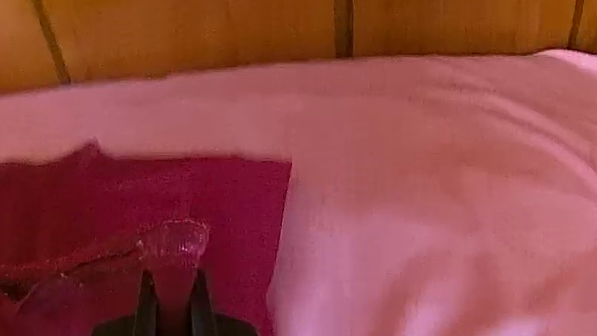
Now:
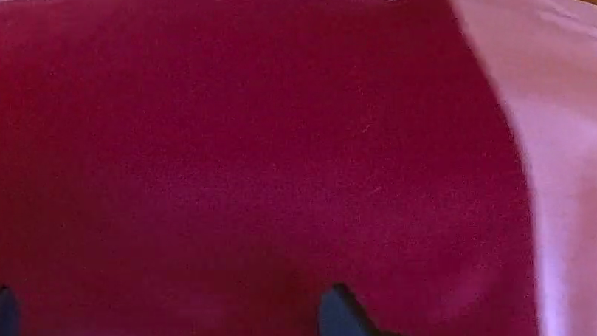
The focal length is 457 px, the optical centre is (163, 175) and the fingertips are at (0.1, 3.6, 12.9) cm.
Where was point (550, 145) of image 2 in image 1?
[371, 259]
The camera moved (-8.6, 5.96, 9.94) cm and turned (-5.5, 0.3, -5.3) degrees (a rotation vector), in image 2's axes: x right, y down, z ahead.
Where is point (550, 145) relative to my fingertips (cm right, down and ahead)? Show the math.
Match in image 1: (371, 259)
Lens distortion: too large to triangulate
Depth ≈ 18.2 cm
Right of the camera ≈ 21.2 cm
Down from the camera ≈ -1.7 cm
Offset = (right, down, depth) - fingertips = (21.2, -1.7, 18.2) - (0.1, 3.6, 12.9) = (21.1, -5.3, 5.3) cm
Would the fingertips close on that exact spot? no
